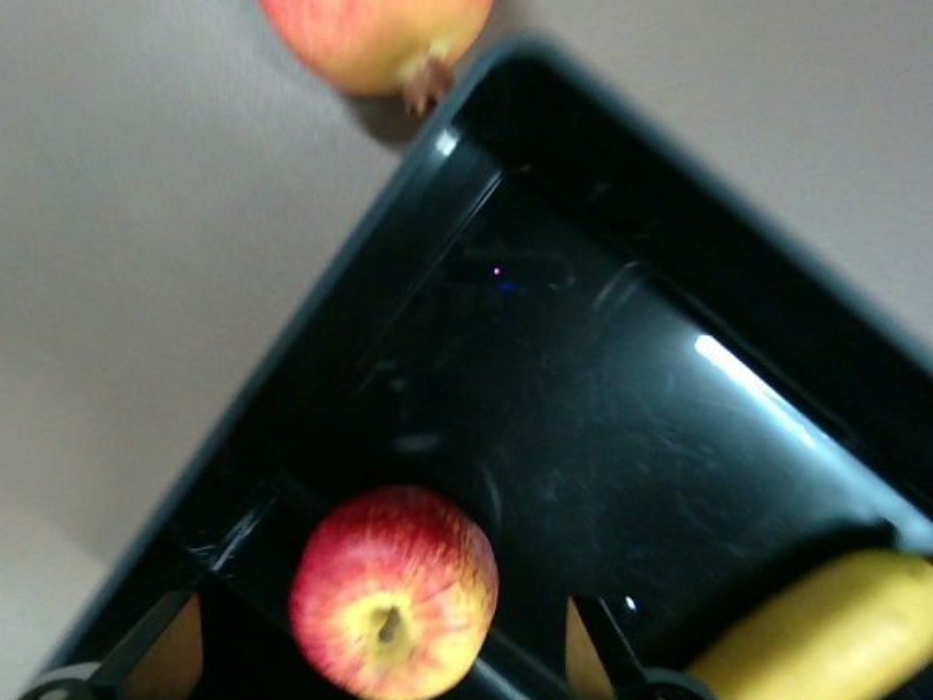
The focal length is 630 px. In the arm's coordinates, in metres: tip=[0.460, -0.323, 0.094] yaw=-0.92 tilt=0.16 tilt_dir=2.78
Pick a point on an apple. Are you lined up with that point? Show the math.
Apple: pixel (392, 594)
Going straight down, the gripper lands at: (404, 570)
Gap right in the image ≈ -0.004 m
Gap up in the image ≈ -0.008 m
Image right, in the arm's axes = (cos(yaw), sin(yaw)) = (cos(-0.92), sin(-0.92)) = (0.606, -0.796)
Image up, in the arm's axes = (-sin(yaw), cos(yaw)) = (0.796, 0.606)
Move = gap right × image right + gap up × image up = -0.004 × (0.606, -0.796) + (-0.008) × (0.796, 0.606) = (-0.009, -0.002) m
New position = tip + move = (0.460, -0.323) + (-0.009, -0.002) = (0.451, -0.325) m
Length of the move = √((-0.009)² + (-0.002)²) = 0.009 m
Lined up (within 0.02 m)? 0.009 < 0.02, so yes
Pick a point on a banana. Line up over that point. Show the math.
Banana: pixel (829, 636)
Going straight down, the gripper lands at: (404, 570)
Gap right in the image ≈ 0.144 m
Gap up in the image ≈ -0.034 m
Image right, in the arm's axes = (cos(yaw), sin(yaw)) = (cos(-0.92), sin(-0.92)) = (0.606, -0.796)
Image up, in the arm's axes = (-sin(yaw), cos(yaw)) = (0.796, 0.606)
Move = gap right × image right + gap up × image up = 0.144 × (0.606, -0.796) + (-0.034) × (0.796, 0.606) = (0.060, -0.135) m
New position = tip + move = (0.460, -0.323) + (0.060, -0.135) = (0.520, -0.458) m
Length of the move = √(0.060² + (-0.135)²) = 0.148 m
Lined up to begin with (within 0.02 m)? 0.148 ≥ 0.02, so no
